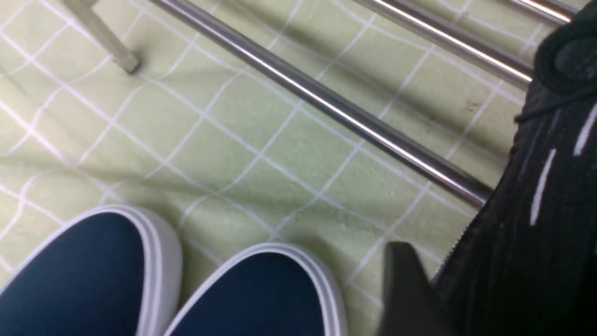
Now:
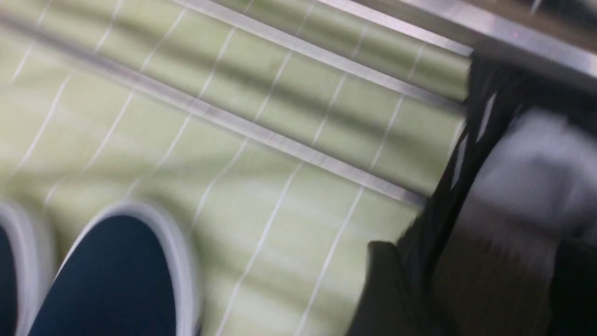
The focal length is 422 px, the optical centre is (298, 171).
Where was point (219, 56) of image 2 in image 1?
[404, 84]
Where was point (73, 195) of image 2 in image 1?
[213, 215]
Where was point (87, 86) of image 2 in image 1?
[248, 93]
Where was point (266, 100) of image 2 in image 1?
[455, 146]
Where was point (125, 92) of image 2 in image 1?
[287, 107]
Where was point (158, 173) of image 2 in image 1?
[312, 210]
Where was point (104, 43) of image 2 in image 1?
[273, 48]
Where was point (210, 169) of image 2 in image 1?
[376, 220]
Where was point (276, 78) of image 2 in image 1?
[470, 124]
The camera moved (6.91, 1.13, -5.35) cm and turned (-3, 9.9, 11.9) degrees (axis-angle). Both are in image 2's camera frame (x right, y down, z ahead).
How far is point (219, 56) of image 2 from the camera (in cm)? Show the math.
In image 1: (404, 84)
Lens distortion: small
With the camera's turn undone = (404, 84) rotated by (3, -9.9, -11.9) degrees = (308, 51)
Parallax in x = 308 - 219 = 89 px
Pixels from centre = 308 - 298 = 10 px
Depth = (focal length * move right - pixels from centre * move ahead) / parallax = (422 * 6.91 - 10 * (-5.35)) / 89 = (2916.02 - (-53.5)) / 89 = 2969.52 / 89 = 33.4 cm
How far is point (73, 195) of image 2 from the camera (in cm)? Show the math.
In image 1: (213, 215)
Lens distortion: small
With the camera's turn undone = (213, 215) rotated by (3, -9.9, -11.9) degrees = (144, 220)
Parallax in x = 144 - 73 = 71 px
Pixels from centre = 144 - 298 = -154 px
Depth = (focal length * move right - pixels from centre * move ahead) / parallax = (422 * 6.91 - (-154) * (-5.35)) / 71 = (2916.02 - 823.9) / 71 = 2092.12 / 71 = 29.5 cm
